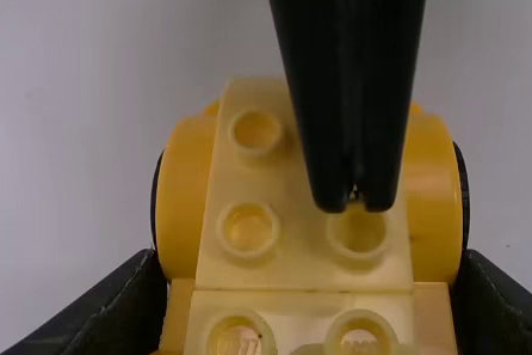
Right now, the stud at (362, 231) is 1.3 inches from the gripper tips.
